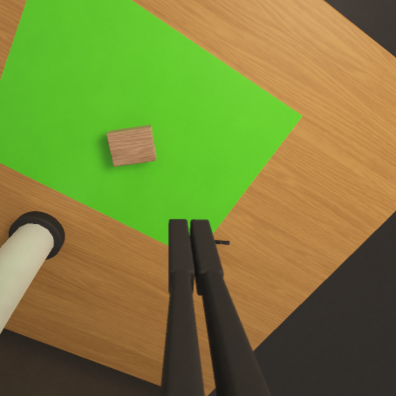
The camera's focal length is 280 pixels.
- distance from fingertips to the block at (132, 146): 30.6 cm
